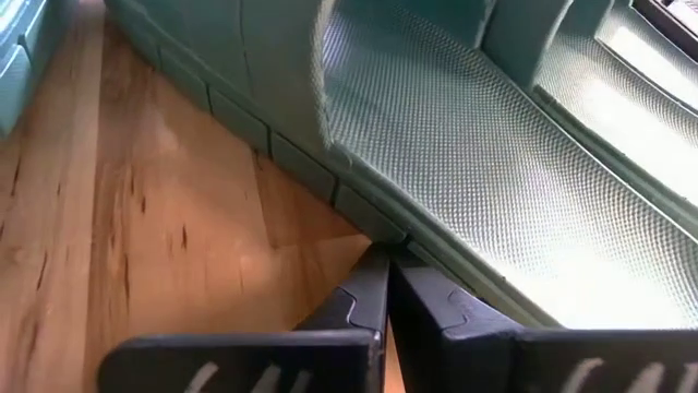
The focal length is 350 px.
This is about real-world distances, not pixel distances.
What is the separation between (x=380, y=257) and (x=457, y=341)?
0.131ft

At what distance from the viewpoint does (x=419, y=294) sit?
7.2 cm

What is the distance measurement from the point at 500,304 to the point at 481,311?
0.04 m

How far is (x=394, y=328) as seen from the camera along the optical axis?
0.09 m

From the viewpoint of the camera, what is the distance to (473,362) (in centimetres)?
4.6

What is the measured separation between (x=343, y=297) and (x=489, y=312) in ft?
0.09

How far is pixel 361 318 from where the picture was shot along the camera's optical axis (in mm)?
62

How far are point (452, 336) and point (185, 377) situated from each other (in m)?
0.04

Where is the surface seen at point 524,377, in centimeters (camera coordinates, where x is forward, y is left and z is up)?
(3.5, -1.7, -1.8)

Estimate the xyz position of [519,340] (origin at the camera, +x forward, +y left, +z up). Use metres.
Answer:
(0.036, -0.017, -0.015)

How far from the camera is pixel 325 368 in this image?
0.04 metres

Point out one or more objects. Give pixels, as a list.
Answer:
- green slide (492, 164)

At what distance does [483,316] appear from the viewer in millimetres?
63

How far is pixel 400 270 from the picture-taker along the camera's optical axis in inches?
3.34

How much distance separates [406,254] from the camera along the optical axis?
0.09 metres
